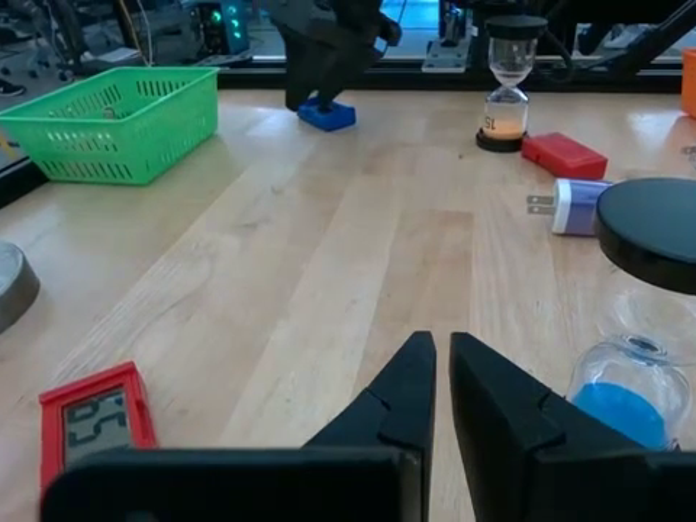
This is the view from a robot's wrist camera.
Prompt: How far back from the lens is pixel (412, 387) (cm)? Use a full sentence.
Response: The range from the camera to pixel (412, 387) is 7.6 cm.

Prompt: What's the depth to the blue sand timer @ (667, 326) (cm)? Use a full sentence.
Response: Measured from the camera, the blue sand timer @ (667, 326) is 12.0 cm away.

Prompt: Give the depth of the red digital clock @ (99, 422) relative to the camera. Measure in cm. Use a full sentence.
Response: The image puts the red digital clock @ (99, 422) at a depth of 18.6 cm.

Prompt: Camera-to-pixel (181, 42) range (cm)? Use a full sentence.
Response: In this image, the depth of pixel (181, 42) is roughly 365.6 cm.

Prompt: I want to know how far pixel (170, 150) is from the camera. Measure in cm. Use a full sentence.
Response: The camera sees pixel (170, 150) at a depth of 40.7 cm.

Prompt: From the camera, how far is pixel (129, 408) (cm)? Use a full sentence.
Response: The image puts pixel (129, 408) at a depth of 19.0 cm.

